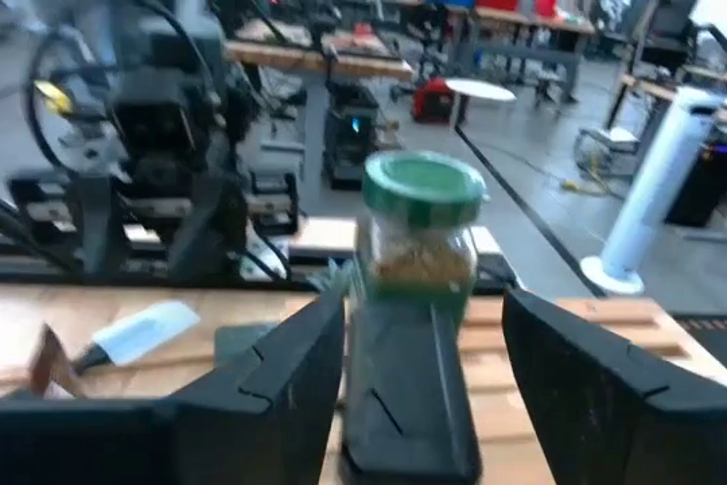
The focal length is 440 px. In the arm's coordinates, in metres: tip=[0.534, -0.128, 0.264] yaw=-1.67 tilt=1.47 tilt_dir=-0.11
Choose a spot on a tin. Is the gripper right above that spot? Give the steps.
Tin: at (405, 391)
Going straight down, the gripper lands at: (416, 354)
Gap right in the picture ≈ -0.005 m
Gap up in the picture ≈ -0.015 m
Picture right, in the arm's axes = (cos(yaw), sin(yaw)) = (cos(-1.67), sin(-1.67)) = (-0.099, -0.995)
Picture up, in the arm's axes = (-sin(yaw), cos(yaw)) = (0.995, -0.099)
Move = gap right × picture right + gap up × picture up = -0.005 × (-0.099, -0.995) + (-0.015) × (0.995, -0.099) = (-0.014, 0.006) m
New position = tip + move = (0.534, -0.128) + (-0.014, 0.006) = (0.520, -0.122) m
Length of the move = √((-0.014)² + 0.006²) = 0.015 m
Lined up (within 0.02 m)? 0.015 < 0.02, so yes
